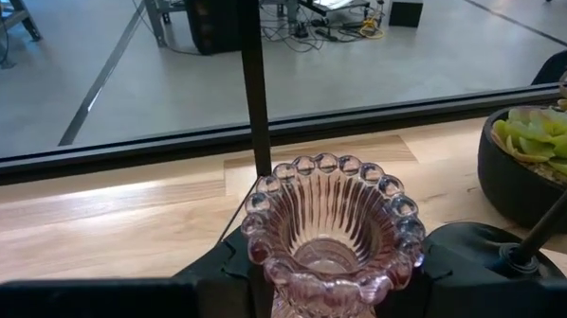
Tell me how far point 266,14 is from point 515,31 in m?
2.388

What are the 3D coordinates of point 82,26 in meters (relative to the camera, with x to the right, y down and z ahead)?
(-1.978, -1.308, 3.043)

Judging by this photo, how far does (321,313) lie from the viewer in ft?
0.215

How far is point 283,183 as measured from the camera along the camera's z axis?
8.5cm

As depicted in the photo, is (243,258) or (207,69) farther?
(207,69)

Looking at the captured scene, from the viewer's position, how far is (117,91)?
82.29 inches

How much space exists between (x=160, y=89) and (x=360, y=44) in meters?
1.688

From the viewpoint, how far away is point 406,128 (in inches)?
12.50

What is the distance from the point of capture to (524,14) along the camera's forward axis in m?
3.094

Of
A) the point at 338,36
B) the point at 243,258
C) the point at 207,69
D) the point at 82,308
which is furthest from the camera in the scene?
the point at 338,36

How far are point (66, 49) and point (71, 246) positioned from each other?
3.115m

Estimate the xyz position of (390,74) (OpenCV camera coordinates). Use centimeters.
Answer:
(78.4, -62.2, 223.8)

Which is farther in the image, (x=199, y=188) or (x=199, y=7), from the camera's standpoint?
(x=199, y=7)

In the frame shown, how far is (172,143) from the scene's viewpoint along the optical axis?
28.4cm

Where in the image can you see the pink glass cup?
(334,225)

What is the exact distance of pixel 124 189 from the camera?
26.5cm

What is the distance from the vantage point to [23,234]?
23.4 centimetres

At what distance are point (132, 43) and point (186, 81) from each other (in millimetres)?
970
